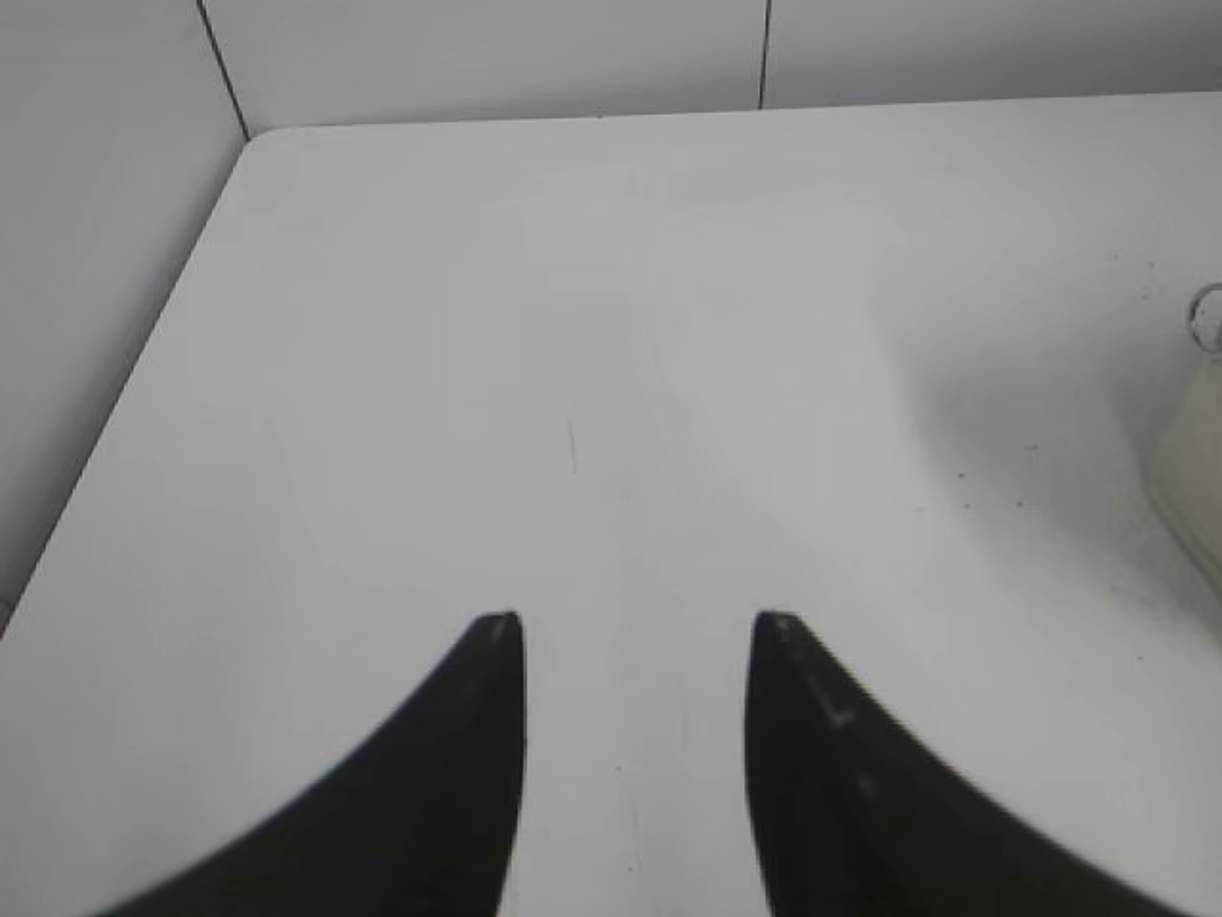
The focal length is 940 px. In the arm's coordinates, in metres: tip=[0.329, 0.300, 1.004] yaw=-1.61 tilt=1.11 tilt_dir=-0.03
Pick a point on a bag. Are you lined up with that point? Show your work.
Bag: pixel (1194, 459)
Where the gripper would land if it went straight down: below the image
Offset right in the image ≈ 0.232 m
Offset up in the image ≈ 0.204 m
Image right, in the arm's axes = (cos(yaw), sin(yaw)) = (cos(-1.61), sin(-1.61)) = (-0.039, -0.999)
Image up, in the arm's axes = (-sin(yaw), cos(yaw)) = (0.999, -0.039)
Move = offset right * image right + offset up * image up = 0.232 * (-0.039, -0.999) + 0.204 * (0.999, -0.039) = (0.195, -0.240) m
Target = tip + move = (0.329, 0.300) + (0.195, -0.240) = (0.524, 0.060) m
Distance to move = sqrt(0.195^2 + (-0.240)^2) = 0.309 m
Lined up (within 0.02 m)? 0.309 >= 0.02, so no
